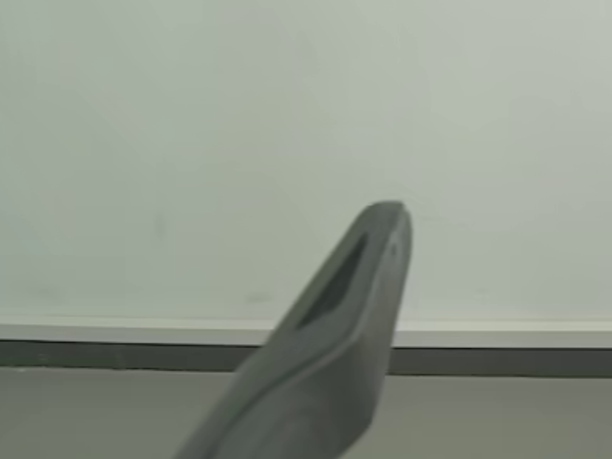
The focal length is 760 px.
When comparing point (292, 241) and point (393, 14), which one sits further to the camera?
point (292, 241)

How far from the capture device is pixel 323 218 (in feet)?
2.59

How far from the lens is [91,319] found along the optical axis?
98.7cm

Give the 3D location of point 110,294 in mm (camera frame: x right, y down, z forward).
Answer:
(-204, 70, 955)

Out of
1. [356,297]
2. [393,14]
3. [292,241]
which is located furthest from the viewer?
[292,241]

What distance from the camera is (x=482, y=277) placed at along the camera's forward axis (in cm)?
75.2

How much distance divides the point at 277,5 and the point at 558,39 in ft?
0.81

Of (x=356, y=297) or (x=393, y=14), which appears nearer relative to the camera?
(x=356, y=297)

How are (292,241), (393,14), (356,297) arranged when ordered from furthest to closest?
(292,241) → (393,14) → (356,297)

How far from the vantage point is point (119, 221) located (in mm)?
892

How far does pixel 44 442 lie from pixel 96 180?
0.938 ft

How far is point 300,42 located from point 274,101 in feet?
0.22

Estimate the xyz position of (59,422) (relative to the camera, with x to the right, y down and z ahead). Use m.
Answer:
(-0.252, 0.206, 0.953)

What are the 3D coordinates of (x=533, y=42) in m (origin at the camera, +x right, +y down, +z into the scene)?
(0.182, -0.157, 0.610)

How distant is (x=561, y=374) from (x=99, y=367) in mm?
545

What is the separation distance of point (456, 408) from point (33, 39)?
0.54 meters

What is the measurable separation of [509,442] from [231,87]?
42.7cm

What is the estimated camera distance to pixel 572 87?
0.61m

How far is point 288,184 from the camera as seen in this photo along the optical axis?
30.93 inches

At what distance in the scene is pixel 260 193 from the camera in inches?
31.69

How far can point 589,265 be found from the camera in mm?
697

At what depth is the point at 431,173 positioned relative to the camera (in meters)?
0.71
